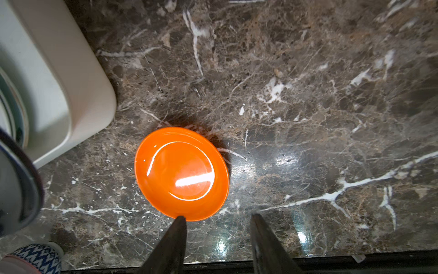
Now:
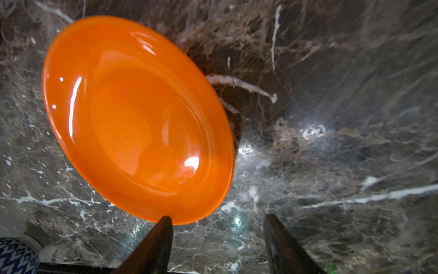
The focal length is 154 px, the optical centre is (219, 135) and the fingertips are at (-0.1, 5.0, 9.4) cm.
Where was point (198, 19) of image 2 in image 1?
[217, 128]
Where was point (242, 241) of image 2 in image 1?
[230, 233]
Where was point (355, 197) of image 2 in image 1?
[283, 204]
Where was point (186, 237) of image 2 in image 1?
[195, 233]
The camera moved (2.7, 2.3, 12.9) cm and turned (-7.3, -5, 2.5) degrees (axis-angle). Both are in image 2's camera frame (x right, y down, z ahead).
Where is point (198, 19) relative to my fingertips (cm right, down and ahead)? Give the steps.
Same point in image 1: (217, 128)
Lens distortion: small, but non-square pixels can throw off triangulation
Depth by eye ~ 8.6 cm
Right of the camera ~ -1.2 cm
Down from the camera ~ -6.1 cm
Offset = (right, down, depth) - fingertips = (-1.2, -6.1, 8.6) - (-0.1, 5.0, 9.4) = (-1.1, -11.1, -0.8) cm
Between the fingers? no
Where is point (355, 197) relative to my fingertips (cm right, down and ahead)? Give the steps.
Same point in image 1: (283, 204)
Lens distortion: small
Corrected for the turn = (283, 204) rotated by (7.3, 5, -2.5) degrees = (298, 181)
Disparity in x = 298 - 355 = -57 px
Pixels from centre = 298 - 219 = 79 px
Depth = (focal length * move right - pixels from centre * move ahead) / disparity = (154 * 2.7 - 79 * 12.9) / (-57) = (415.8 - 1019.1) / (-57) = -603.3 / (-57) = 10.6 cm
Right of the camera ~ 9.5 cm
Down from the camera ~ 4.0 cm
Offset = (right, down, depth) - fingertips = (9.5, 4.0, 10.6) - (-0.1, 5.0, 9.4) = (9.6, -1.0, 1.2) cm
Between the fingers? no
